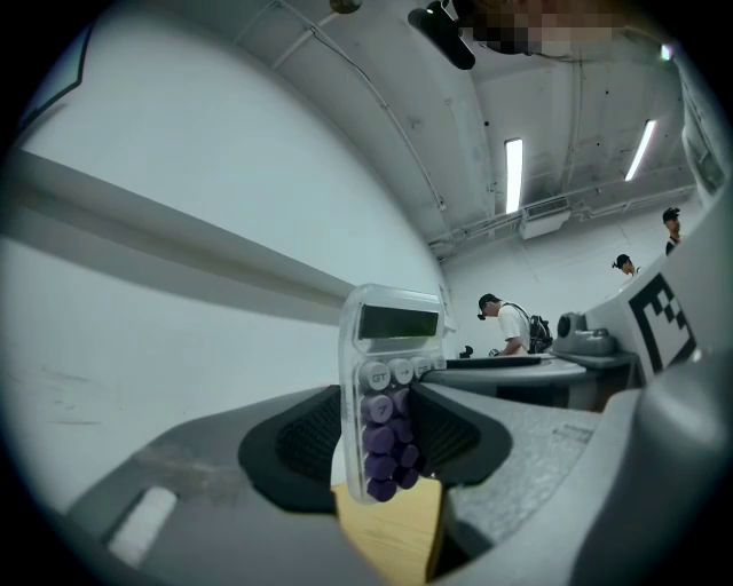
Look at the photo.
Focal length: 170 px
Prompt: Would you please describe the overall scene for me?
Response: This is a wide, fisheye view of a white-walled room with strip lights on the ceiling, seen from a gripper holding an object in the foreground. Several people wearing dark headwear are in the background, and one of them in a white top is looking down. A black and white square marker is visible on the right.

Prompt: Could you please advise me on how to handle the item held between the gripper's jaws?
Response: Please hold it gently by its edges, so that the screen isn't squeezed and the buttons aren't pressed.

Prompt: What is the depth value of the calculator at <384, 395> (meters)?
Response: That's 0.10 metres.

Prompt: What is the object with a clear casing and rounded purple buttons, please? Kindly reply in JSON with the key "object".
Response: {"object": "calculator"}

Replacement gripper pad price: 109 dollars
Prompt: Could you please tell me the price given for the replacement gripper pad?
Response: The replacement gripper pad is priced at 109 dollars.

